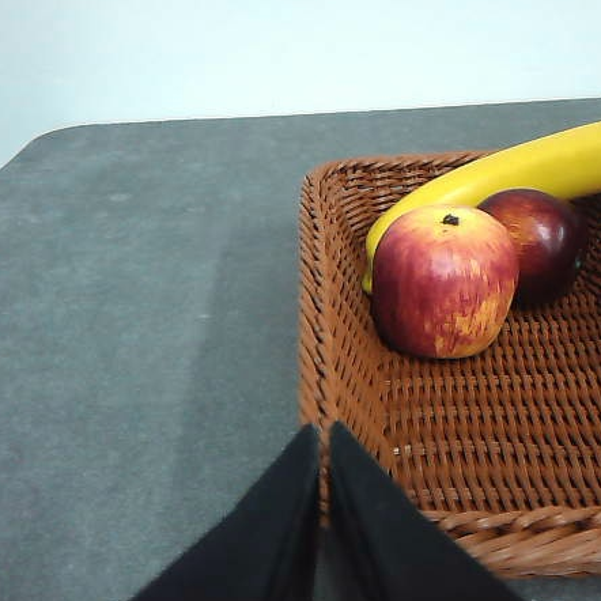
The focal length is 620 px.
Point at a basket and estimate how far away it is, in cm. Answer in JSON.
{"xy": [581, 448], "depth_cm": 26.5}
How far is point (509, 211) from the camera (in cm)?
32.5
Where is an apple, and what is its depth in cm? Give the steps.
Pixel: (445, 268)
Edge pixels: (441, 358), (447, 206)
Size in pixels = √((447 - 441)² + (358 - 206)²) = 152 px
Actual size ≈ 7.3 cm
Distance from the camera = focal length · actual size / size in pixels = 620 · 7.3 / 152 = 29.8 cm
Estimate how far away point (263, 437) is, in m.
0.287
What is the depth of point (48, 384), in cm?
32.6
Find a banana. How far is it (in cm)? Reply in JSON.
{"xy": [596, 157], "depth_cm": 33.7}
